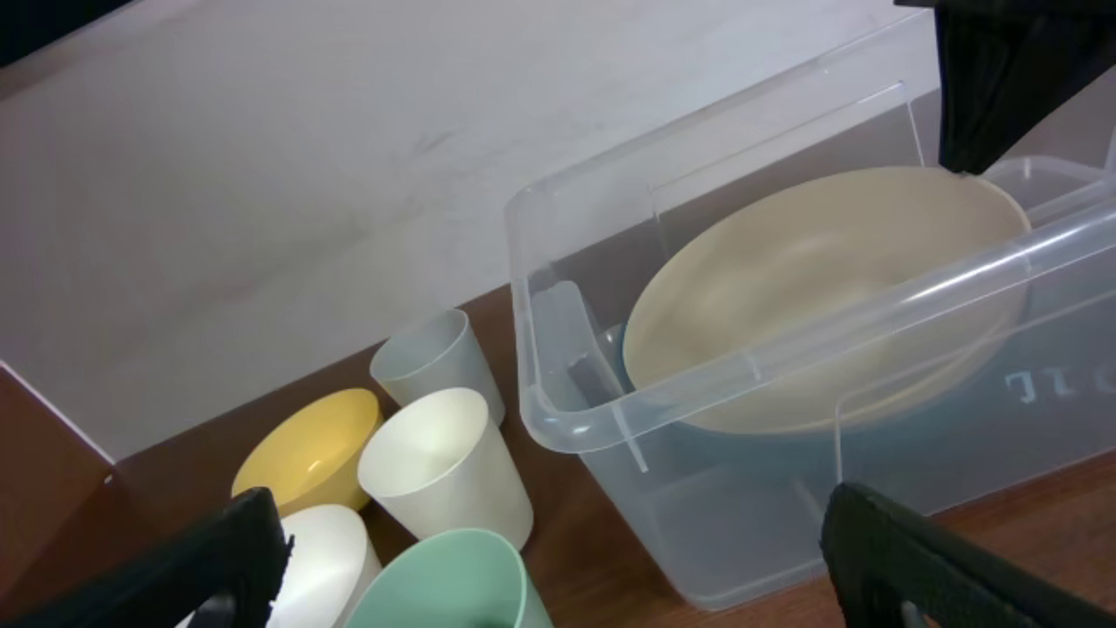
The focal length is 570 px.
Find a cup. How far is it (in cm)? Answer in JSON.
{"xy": [436, 485], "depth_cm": 26.1}
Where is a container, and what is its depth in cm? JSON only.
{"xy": [719, 496], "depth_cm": 20.0}
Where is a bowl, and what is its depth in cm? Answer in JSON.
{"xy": [304, 461], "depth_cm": 45.3}
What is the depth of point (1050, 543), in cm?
20.9
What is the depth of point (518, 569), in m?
0.206
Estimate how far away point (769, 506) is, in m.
0.208
